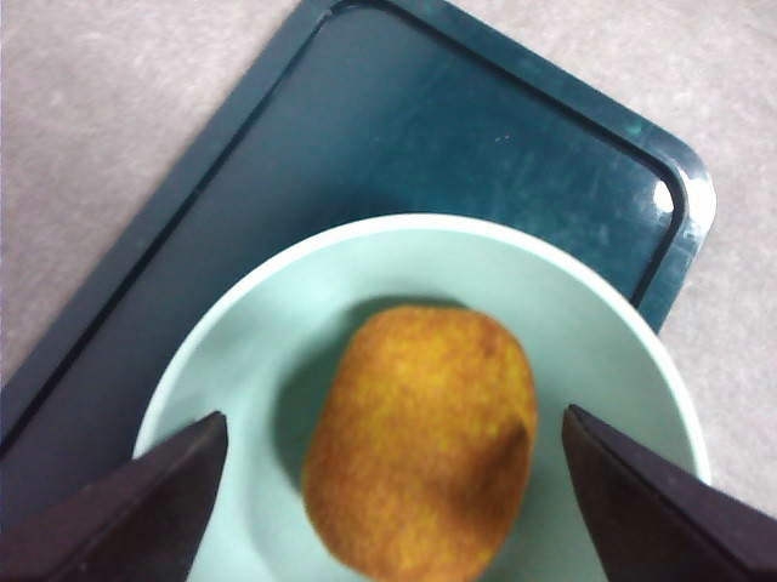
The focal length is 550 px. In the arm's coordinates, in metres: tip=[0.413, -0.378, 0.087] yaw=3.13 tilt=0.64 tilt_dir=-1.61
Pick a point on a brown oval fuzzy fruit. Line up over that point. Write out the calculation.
Brown oval fuzzy fruit: at (421, 440)
Going straight down, the gripper lands at: (401, 424)
Gap right in the image ≈ 0.004 m
Gap up in the image ≈ -0.004 m
Image right, in the arm's axes = (cos(yaw), sin(yaw)) = (cos(3.13), sin(3.13)) = (-1.000, 0.012)
Image up, in the arm's axes = (-sin(yaw), cos(yaw)) = (-0.012, -1.000)
Move = gap right × image right + gap up × image up = 0.004 × (-1.000, 0.012) + (-0.004) × (-0.012, -1.000) = (-0.004, 0.004) m
Goal = tip + move = (0.413, -0.378) + (-0.004, 0.004) = (0.409, -0.374) m
Length of the move = √((-0.004)² + 0.004²) = 0.006 m
Already lined up (within 0.02 m)? 0.006 < 0.02, so yes
